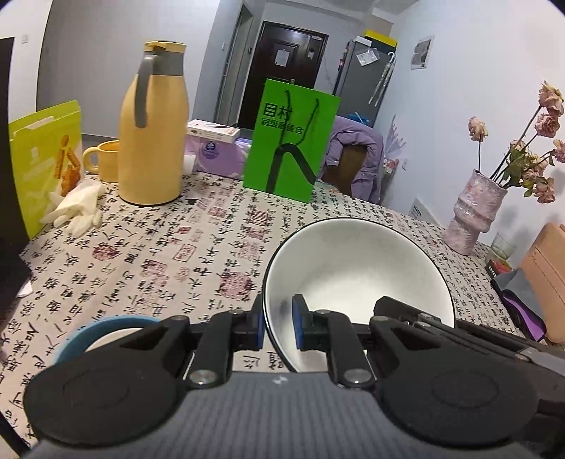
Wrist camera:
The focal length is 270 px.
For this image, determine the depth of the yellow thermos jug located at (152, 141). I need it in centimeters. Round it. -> About 42 centimeters.
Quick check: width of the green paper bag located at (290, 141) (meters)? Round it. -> About 0.18 meters.
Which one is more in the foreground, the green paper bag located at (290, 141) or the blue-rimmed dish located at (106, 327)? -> The blue-rimmed dish.
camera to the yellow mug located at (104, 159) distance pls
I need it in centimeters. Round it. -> About 49 centimeters.
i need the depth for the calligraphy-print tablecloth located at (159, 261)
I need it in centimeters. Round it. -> About 37 centimeters.
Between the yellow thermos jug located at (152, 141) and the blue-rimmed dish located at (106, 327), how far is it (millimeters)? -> About 349 millimeters.
